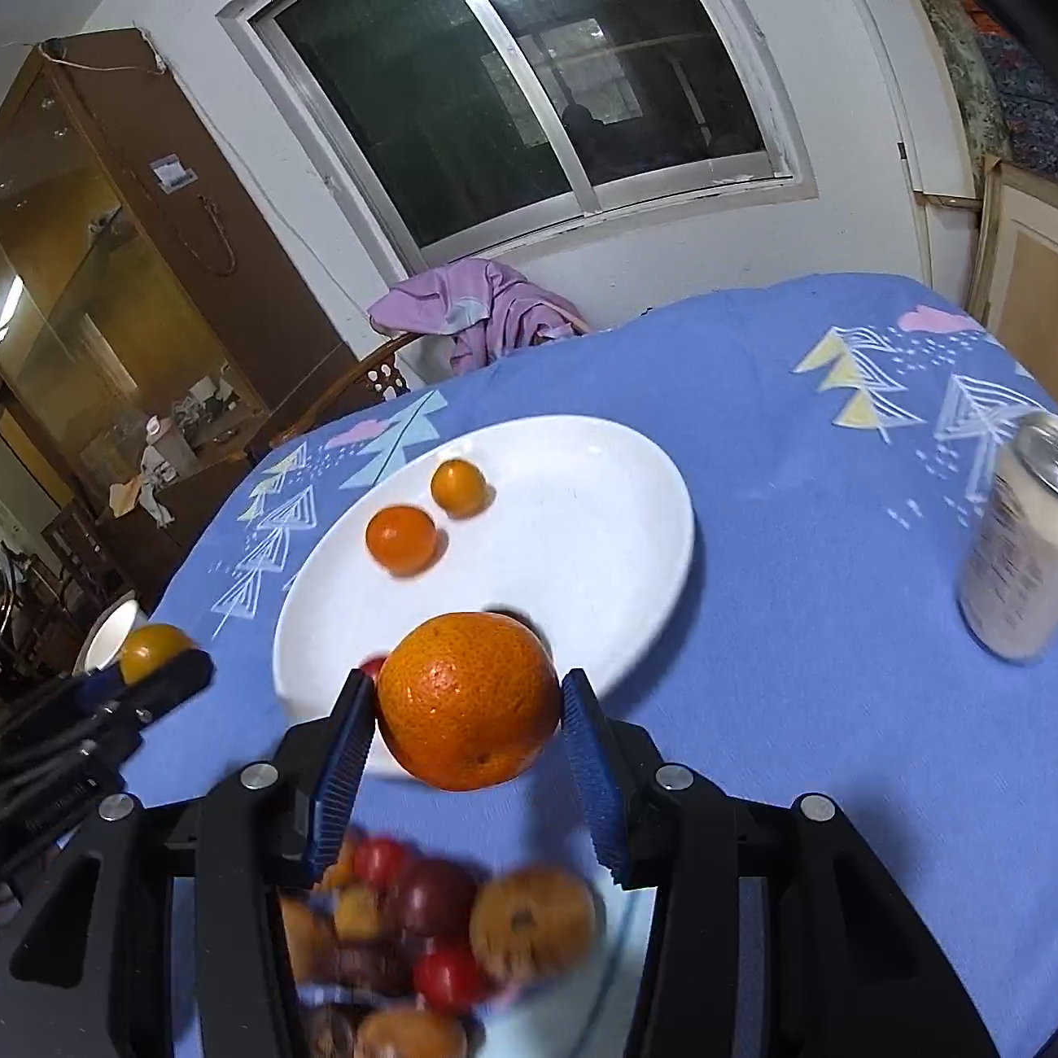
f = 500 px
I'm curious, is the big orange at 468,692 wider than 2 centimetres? yes
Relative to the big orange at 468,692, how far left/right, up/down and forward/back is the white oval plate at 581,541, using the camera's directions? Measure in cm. 6.4 centimetres to the right, 3.7 centimetres up, 17.9 centimetres forward
